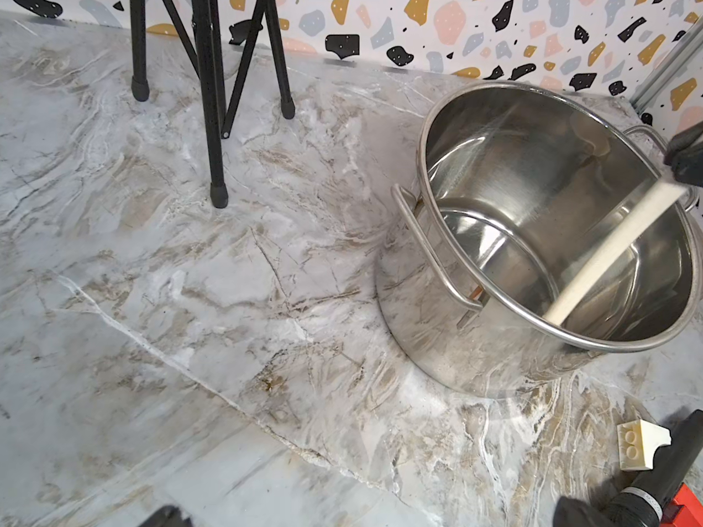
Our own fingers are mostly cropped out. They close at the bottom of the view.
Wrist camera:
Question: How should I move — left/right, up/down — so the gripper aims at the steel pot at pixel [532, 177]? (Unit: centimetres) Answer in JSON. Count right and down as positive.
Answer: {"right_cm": 18.9, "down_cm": -2.3}

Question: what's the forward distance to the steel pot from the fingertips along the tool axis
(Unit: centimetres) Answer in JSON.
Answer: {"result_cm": 39.8}

